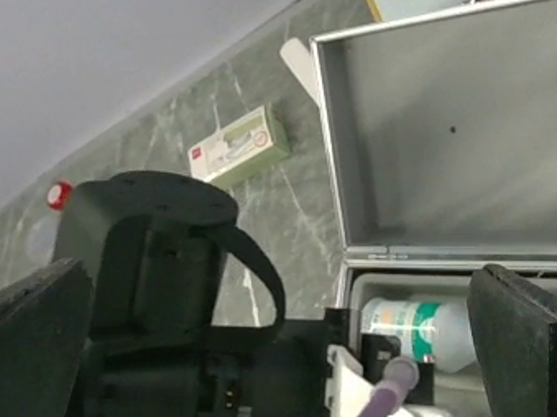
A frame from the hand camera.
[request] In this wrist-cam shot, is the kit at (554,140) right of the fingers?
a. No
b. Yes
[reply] b
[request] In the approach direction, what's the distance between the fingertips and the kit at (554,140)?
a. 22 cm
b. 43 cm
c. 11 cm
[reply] a
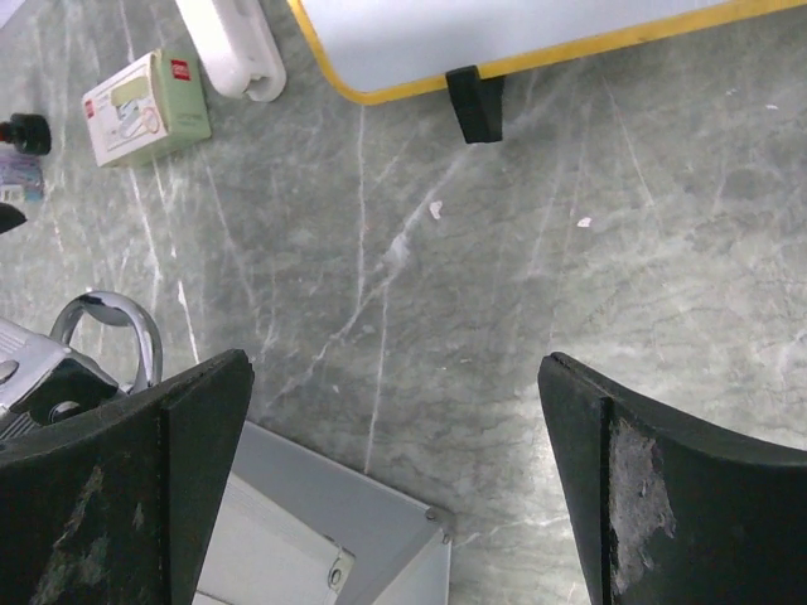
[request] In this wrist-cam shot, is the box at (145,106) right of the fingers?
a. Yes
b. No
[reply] b
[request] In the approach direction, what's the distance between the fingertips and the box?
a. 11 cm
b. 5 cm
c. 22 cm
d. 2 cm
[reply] c
